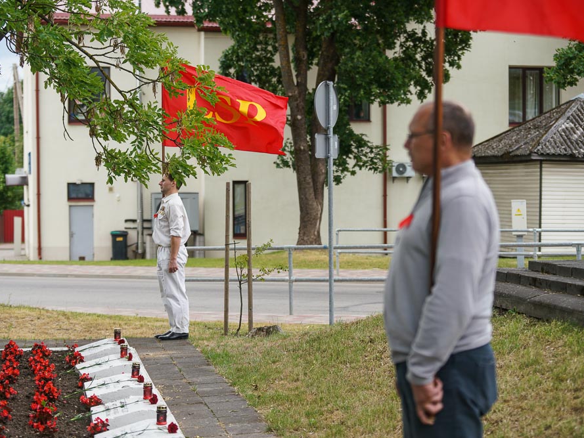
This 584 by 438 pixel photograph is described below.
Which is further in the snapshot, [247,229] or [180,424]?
[247,229]

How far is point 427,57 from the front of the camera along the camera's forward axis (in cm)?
2651

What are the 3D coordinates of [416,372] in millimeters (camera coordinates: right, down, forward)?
(454, 559, 2911)

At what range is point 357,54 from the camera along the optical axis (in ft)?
76.7

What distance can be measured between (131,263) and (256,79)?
7.51 meters

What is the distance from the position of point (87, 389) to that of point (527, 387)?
3.30 m

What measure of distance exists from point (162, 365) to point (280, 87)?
20224 millimetres

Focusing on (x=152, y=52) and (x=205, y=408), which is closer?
(x=205, y=408)

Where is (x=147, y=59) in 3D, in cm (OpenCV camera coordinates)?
(-175, -193, 959)

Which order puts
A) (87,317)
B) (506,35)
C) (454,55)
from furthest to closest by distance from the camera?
(506,35), (454,55), (87,317)

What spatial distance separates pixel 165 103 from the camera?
10.6 metres

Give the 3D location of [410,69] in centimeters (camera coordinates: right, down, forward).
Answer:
(377, -476, 2529)

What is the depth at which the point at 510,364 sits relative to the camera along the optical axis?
589 cm

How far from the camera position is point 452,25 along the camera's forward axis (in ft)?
11.6

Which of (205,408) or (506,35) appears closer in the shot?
(205,408)

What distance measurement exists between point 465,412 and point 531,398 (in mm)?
2406

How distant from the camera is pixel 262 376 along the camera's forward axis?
7.18 m

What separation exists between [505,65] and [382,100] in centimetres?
931

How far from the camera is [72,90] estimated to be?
9.55m

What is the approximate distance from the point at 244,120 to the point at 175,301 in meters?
2.93

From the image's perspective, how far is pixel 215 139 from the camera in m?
9.69

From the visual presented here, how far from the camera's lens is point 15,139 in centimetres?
5504

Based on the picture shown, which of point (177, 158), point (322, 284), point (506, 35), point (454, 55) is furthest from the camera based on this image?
point (506, 35)
